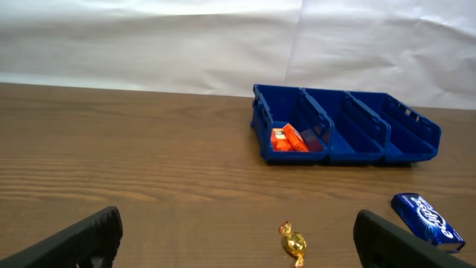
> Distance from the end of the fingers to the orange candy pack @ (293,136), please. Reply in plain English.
34.7cm, roughly.
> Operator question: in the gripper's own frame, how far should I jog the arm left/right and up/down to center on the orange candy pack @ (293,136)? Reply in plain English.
Move 8.7cm to the right and 11.9cm down.
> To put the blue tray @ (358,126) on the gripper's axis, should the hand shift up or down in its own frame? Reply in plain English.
It's down.
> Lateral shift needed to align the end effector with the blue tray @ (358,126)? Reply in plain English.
Around 21.2cm to the right.
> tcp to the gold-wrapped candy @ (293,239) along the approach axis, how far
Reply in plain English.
The gold-wrapped candy @ (293,239) is 12.4cm ahead.
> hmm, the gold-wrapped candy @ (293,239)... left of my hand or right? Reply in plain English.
Right, as far as I can tell.
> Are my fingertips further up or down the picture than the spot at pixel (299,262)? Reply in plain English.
In the picture, the fingertips appear further up.
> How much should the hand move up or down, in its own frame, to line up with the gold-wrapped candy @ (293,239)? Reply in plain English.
It's 15.3cm down.
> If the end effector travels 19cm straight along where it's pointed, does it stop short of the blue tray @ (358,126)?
yes
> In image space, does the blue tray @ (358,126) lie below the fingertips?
No.
